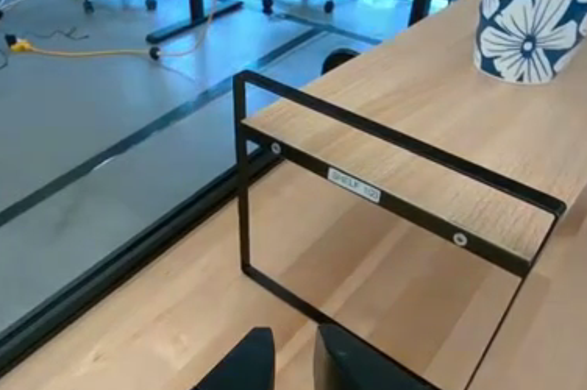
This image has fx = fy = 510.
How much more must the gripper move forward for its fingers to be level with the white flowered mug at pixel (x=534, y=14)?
0.277 m
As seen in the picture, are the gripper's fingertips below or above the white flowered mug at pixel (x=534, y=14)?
below
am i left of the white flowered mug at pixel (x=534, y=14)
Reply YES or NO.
YES
